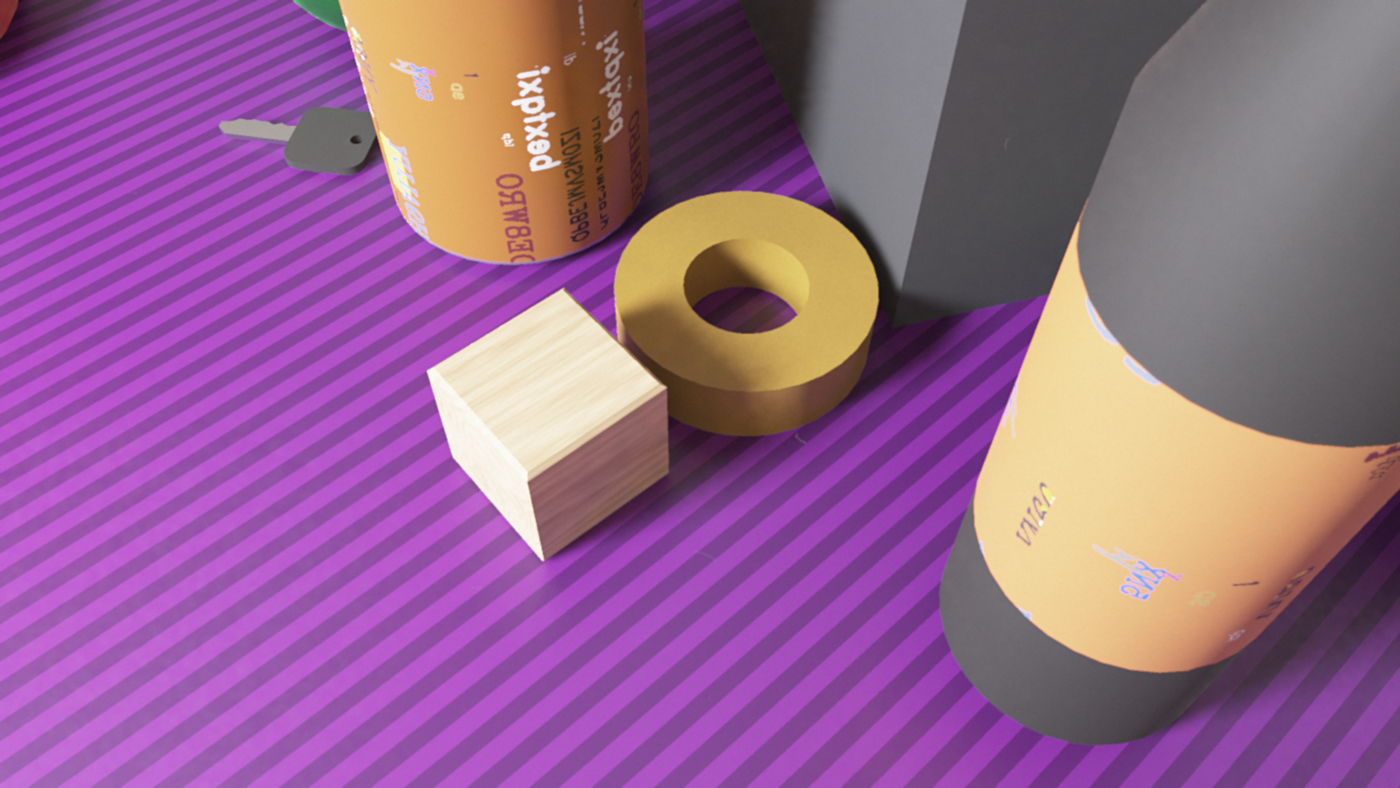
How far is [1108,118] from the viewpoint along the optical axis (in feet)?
0.88

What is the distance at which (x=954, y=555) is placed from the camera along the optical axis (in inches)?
9.88

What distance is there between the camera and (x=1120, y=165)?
154 millimetres

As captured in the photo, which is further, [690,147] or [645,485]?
[690,147]

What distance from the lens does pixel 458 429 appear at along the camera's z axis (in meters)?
0.26

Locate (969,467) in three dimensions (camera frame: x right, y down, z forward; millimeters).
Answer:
(66, 18, 285)

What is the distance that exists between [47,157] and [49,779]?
19.4 cm

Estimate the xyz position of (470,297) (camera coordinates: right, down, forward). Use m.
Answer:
(-0.062, -0.026, 0.316)

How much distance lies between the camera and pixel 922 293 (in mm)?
302

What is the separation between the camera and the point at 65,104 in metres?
0.36

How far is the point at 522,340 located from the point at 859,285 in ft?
0.29

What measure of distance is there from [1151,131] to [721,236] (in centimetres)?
16.5

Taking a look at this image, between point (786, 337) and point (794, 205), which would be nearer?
point (786, 337)

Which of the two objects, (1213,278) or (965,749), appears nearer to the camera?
(1213,278)

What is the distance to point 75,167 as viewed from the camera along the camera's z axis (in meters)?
0.34

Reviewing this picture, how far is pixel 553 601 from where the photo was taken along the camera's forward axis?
0.865 feet

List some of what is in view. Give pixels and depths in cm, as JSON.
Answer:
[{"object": "key", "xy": [316, 139], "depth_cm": 34.8}]

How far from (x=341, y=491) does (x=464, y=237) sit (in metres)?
0.08
